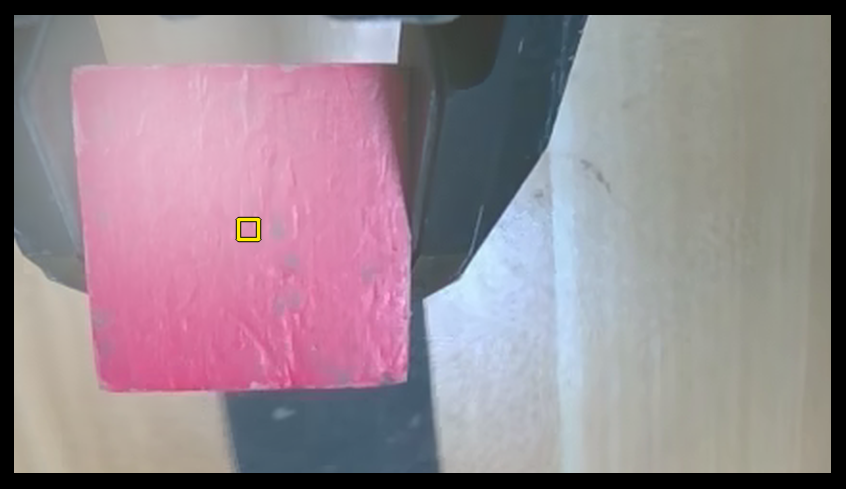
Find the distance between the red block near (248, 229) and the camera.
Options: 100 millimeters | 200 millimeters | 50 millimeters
100 millimeters
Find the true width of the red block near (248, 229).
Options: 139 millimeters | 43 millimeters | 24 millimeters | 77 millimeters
43 millimeters
